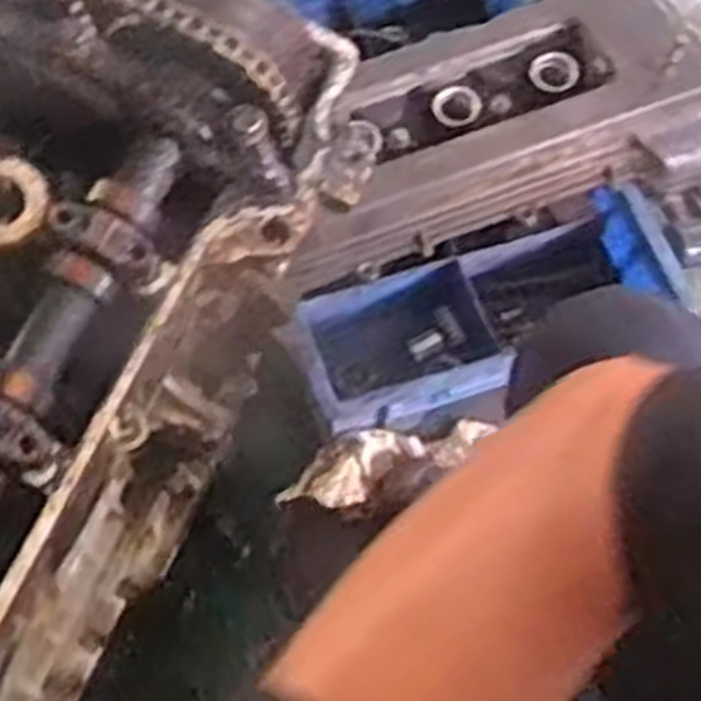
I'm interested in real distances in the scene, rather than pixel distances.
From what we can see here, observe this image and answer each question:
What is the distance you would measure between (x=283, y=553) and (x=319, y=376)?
15.4cm

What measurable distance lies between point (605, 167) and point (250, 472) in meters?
0.382

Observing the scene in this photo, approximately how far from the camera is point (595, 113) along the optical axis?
876 mm

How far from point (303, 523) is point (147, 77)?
54.0 centimetres

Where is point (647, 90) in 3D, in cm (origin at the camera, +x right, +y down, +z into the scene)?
(23.5, -20.8, 87.5)

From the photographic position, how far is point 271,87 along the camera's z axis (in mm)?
432

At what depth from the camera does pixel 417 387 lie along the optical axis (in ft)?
2.964

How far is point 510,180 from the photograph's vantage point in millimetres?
881

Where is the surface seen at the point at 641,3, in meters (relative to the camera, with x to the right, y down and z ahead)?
(0.238, -0.286, 0.897)

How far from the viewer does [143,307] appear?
434mm

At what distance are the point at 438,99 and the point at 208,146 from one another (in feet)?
1.553

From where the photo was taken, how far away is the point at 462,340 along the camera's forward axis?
95.4 cm

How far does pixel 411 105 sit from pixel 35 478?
0.557m

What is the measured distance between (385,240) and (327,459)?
0.191 metres

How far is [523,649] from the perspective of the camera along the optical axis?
300 millimetres

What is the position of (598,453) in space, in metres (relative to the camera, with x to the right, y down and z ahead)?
(0.067, 0.028, 0.306)

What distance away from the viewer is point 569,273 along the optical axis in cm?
96.7

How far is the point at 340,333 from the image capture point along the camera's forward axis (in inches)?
35.02
